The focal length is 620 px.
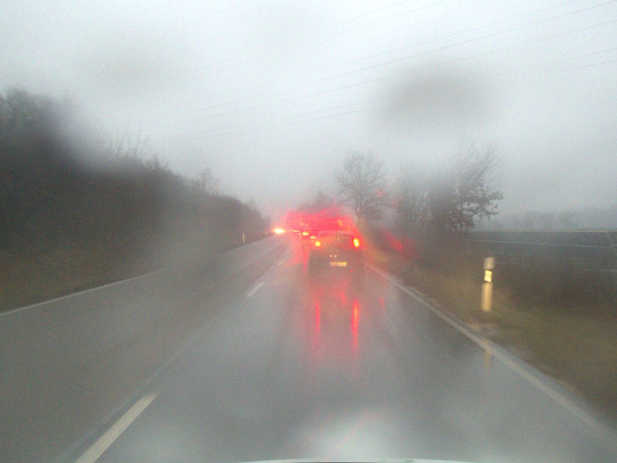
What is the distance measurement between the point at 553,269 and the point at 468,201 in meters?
16.3

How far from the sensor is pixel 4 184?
68.3 ft

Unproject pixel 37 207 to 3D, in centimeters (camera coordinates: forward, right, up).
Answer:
(2313, -986, 82)

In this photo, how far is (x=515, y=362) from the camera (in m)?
7.30

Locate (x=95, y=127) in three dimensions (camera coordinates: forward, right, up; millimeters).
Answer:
(28556, -9603, 4484)

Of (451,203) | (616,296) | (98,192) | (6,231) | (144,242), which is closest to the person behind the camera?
(616,296)

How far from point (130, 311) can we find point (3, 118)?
15001 mm

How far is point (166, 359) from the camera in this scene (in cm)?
745

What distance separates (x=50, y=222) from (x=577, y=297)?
1960 centimetres

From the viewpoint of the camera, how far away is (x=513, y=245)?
36.7ft

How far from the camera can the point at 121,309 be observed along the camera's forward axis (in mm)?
11654

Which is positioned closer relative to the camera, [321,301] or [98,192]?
[321,301]

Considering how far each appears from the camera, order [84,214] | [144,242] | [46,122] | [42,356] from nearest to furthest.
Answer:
1. [42,356]
2. [46,122]
3. [84,214]
4. [144,242]

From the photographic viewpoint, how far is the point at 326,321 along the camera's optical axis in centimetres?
1765

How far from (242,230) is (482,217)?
32.2 m

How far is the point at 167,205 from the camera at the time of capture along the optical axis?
1821 inches

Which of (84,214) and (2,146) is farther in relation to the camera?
(84,214)

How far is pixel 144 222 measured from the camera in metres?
38.8

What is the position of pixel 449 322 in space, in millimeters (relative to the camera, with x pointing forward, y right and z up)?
(10714, 2440, -1501)

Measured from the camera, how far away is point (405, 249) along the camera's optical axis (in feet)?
140

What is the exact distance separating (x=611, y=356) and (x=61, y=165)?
2320 centimetres

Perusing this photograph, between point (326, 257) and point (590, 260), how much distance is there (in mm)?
6980

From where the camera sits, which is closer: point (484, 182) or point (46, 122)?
point (46, 122)
